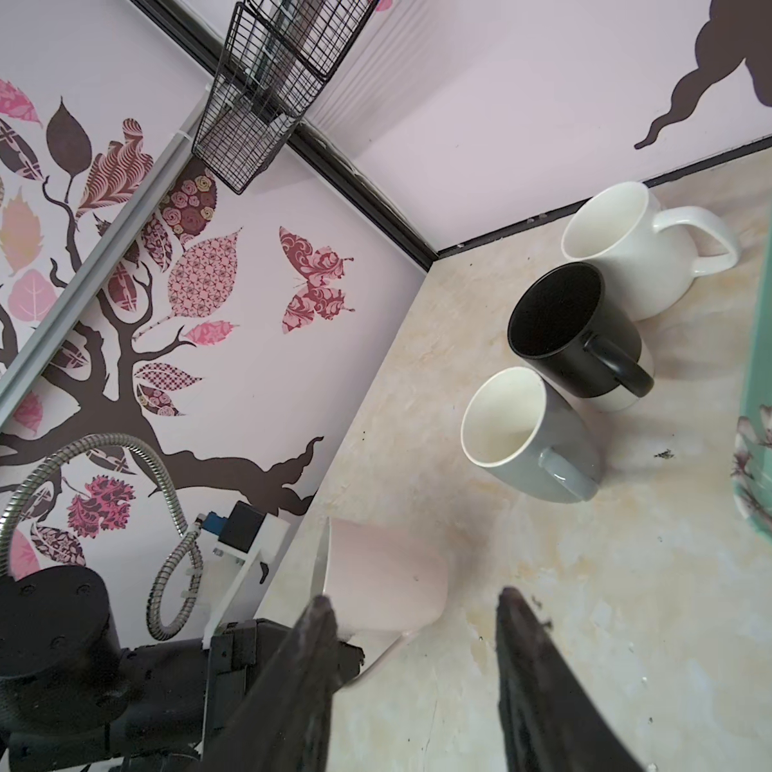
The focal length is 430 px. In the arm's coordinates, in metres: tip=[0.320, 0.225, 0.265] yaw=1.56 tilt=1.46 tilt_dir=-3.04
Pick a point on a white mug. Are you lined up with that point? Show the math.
White mug: at (637, 258)
Where the gripper would land if lowered straight down: below the image
Offset right in the image ≈ 0.101 m
Offset up in the image ≈ 0.287 m
Image right, in the arm's axes = (cos(yaw), sin(yaw)) = (cos(1.56), sin(1.56)) = (0.011, 1.000)
Image up, in the arm's axes = (-sin(yaw), cos(yaw)) = (-1.000, 0.011)
Move = offset right × image right + offset up × image up = 0.101 × (0.011, 1.000) + 0.287 × (-1.000, 0.011) = (-0.286, 0.104) m
Goal = tip + move = (0.320, 0.225) + (-0.286, 0.104) = (0.034, 0.329) m
Distance to move = √((-0.286)² + 0.104²) = 0.304 m
Lined up (within 0.02 m)? 0.304 ≥ 0.02, so no
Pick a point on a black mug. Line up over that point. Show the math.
Black mug: at (594, 371)
Where the gripper would land if lowered straight down: below the image
Offset right in the image ≈ 0.029 m
Offset up in the image ≈ 0.218 m
Image right, in the arm's axes = (cos(yaw), sin(yaw)) = (cos(1.56), sin(1.56)) = (0.011, 1.000)
Image up, in the arm's axes = (-sin(yaw), cos(yaw)) = (-1.000, 0.011)
Move = offset right × image right + offset up × image up = 0.029 × (0.011, 1.000) + 0.218 × (-1.000, 0.011) = (-0.218, 0.031) m
Goal = tip + move = (0.320, 0.225) + (-0.218, 0.031) = (0.102, 0.256) m
Distance to move = √((-0.218)² + 0.031²) = 0.220 m
Already lined up (within 0.02 m)? 0.220 ≥ 0.02, so no
